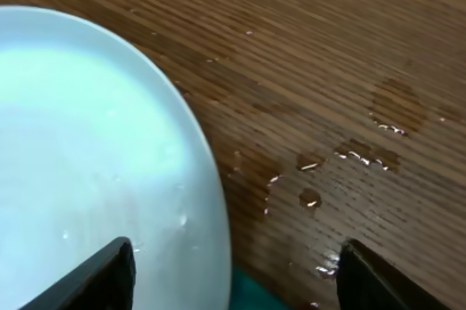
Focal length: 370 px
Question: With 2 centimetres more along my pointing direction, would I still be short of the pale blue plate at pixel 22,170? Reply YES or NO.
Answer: YES.

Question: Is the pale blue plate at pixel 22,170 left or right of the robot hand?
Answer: Left.

